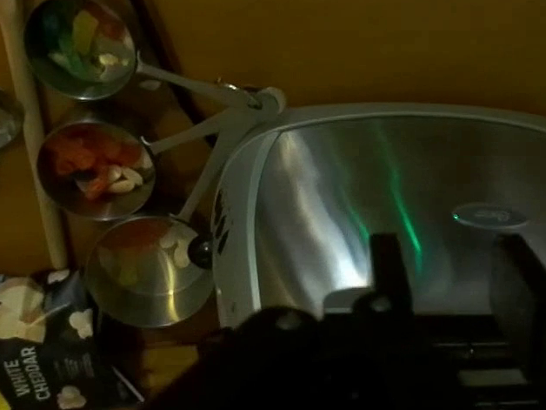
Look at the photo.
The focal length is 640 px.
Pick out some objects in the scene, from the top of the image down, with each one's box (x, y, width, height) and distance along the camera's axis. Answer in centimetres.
1. yellow gummy candy: [72, 10, 26, 46], 37.0 cm
2. metal measuring cup: [84, 89, 201, 238], 46.4 cm
3. metal measuring cup: [36, 103, 120, 118], 41.3 cm

